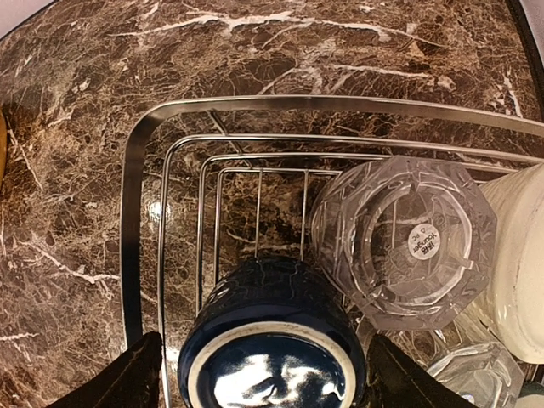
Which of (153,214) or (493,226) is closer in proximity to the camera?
(493,226)

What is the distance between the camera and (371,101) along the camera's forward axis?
0.202 m

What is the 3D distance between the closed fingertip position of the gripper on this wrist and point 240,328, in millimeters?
13

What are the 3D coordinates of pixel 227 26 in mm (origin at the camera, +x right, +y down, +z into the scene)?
(-32, -157, 224)

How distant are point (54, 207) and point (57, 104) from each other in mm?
119

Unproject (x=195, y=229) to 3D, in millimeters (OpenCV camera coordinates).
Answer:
(-55, 20, 227)

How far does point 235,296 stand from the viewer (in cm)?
12.0

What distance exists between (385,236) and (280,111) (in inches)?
5.80

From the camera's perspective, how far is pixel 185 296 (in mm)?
229

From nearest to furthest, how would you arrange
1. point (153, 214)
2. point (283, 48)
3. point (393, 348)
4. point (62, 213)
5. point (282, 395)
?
1. point (393, 348)
2. point (282, 395)
3. point (283, 48)
4. point (153, 214)
5. point (62, 213)

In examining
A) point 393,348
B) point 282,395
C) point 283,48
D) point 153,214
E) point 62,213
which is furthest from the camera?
point 62,213

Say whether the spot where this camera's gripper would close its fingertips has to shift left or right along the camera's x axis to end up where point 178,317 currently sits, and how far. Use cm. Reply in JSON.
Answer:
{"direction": "left", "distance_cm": 7.4}

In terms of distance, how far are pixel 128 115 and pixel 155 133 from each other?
1.51 inches

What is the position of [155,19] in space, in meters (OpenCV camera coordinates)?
(-0.108, -0.186, 0.238)

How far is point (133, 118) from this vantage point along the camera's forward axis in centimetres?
24.0

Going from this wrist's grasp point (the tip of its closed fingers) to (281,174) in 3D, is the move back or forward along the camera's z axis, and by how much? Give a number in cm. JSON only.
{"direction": "forward", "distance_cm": 12.1}

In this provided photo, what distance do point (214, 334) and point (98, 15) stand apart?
1.172 feet

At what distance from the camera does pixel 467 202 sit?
9.1cm

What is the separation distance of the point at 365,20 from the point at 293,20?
6.2cm

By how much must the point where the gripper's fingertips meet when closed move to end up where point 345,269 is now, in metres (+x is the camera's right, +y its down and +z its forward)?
(0.029, -0.029, 0.005)

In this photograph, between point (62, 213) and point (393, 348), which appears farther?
point (62, 213)

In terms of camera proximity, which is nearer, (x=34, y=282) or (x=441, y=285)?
(x=441, y=285)

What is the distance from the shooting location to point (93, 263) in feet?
0.815

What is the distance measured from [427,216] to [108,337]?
0.296 metres

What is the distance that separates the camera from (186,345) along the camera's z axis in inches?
4.24

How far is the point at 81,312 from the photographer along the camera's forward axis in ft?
0.831

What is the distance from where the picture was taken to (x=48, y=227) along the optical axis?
262mm
